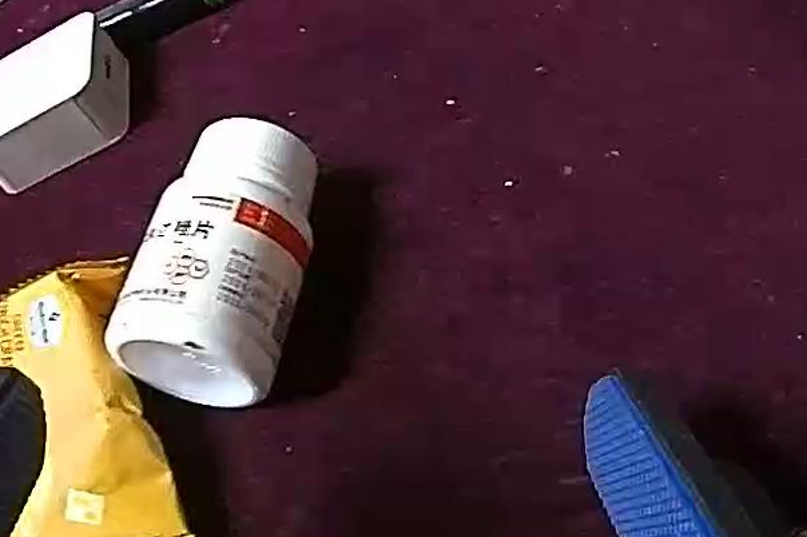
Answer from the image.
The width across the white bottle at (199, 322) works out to 33 millimeters.
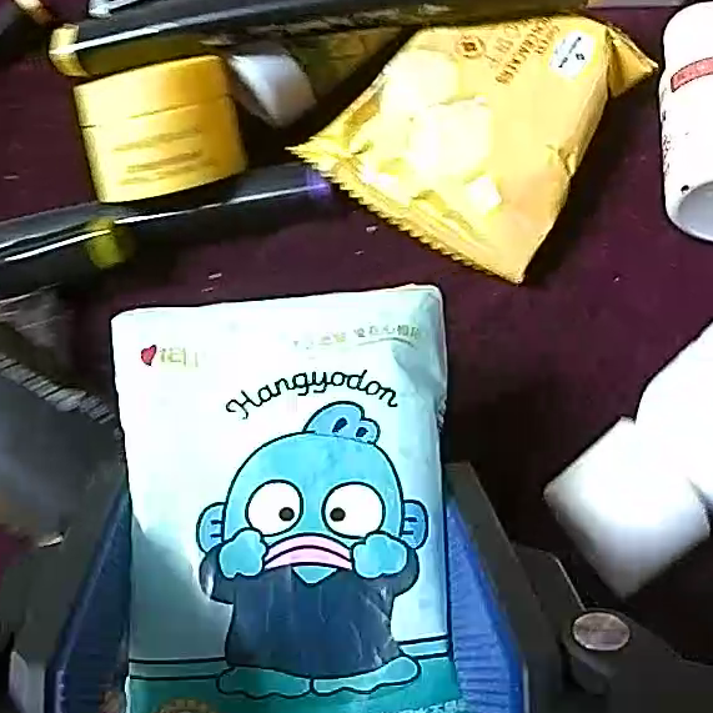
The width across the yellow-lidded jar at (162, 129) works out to 42 millimeters.
